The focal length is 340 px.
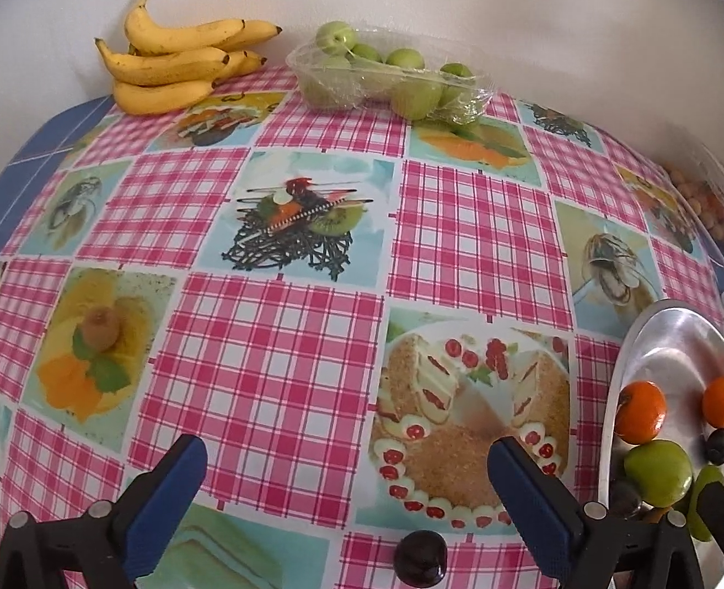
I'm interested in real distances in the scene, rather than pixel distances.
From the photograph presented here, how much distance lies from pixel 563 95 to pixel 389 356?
0.418 m

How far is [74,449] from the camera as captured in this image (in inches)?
5.32

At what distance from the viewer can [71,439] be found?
13.8cm

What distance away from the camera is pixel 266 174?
0.244 m

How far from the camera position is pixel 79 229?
22.2 cm

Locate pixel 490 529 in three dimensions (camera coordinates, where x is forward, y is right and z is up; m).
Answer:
(0.131, 0.067, -0.115)

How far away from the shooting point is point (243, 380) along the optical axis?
0.167 meters

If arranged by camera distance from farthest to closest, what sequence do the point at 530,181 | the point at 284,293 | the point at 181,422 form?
the point at 530,181, the point at 284,293, the point at 181,422

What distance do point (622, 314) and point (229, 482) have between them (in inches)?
10.96

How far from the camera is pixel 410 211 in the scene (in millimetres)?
228

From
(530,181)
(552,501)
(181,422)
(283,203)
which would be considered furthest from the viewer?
(530,181)

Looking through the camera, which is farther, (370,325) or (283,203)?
(283,203)

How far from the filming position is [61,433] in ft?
0.455

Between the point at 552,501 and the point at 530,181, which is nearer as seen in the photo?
the point at 552,501

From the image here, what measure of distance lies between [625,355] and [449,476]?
4.72 inches

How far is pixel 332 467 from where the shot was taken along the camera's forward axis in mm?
146

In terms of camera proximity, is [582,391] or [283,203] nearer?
[582,391]

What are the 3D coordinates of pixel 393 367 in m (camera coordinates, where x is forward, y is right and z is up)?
(0.173, 0.017, -0.038)

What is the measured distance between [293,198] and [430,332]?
133 mm

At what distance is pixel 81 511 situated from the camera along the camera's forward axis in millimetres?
116

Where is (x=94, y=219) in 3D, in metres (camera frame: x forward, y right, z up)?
(0.227, -0.234, 0.076)

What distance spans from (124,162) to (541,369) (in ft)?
1.304

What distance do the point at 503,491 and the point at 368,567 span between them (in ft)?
0.274
